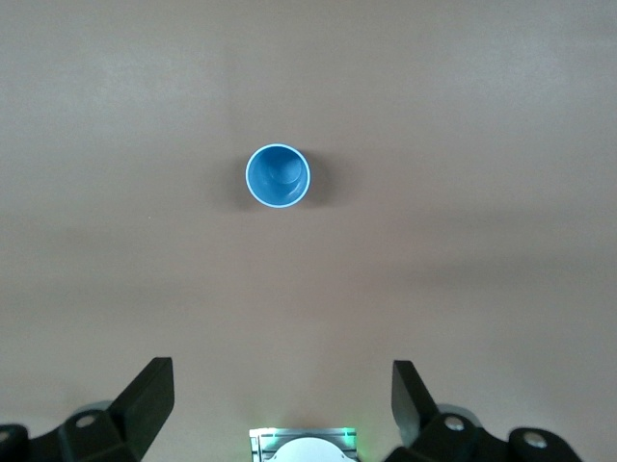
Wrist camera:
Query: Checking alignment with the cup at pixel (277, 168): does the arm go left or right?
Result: left
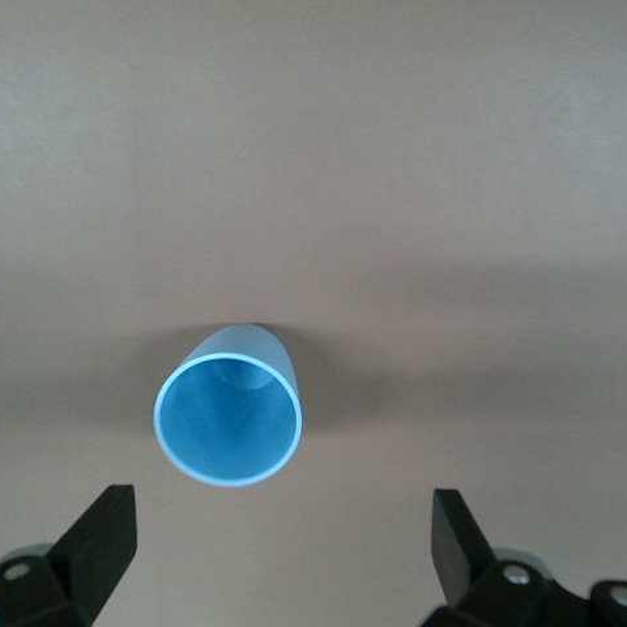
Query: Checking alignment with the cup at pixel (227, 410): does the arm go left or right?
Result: left
